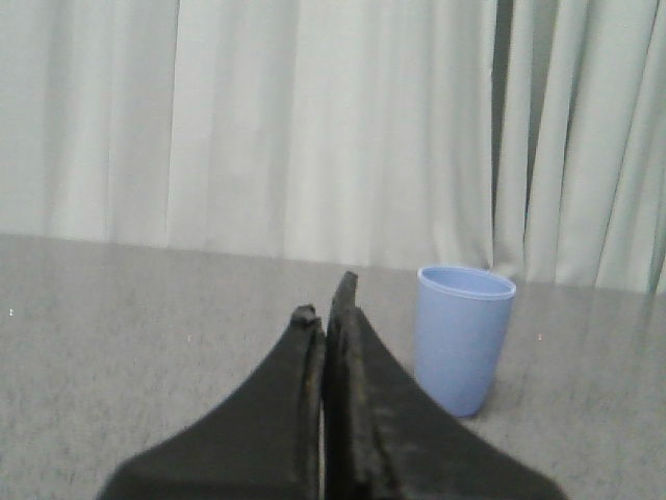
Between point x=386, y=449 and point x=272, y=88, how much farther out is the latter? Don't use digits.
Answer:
twenty-eight inches
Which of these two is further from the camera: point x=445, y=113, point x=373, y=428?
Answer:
point x=445, y=113
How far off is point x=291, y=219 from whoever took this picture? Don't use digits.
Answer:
thirty-two inches
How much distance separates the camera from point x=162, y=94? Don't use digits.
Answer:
thirty inches
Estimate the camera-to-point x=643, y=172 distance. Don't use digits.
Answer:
thirty-two inches
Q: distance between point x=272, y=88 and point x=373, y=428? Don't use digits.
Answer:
twenty-nine inches
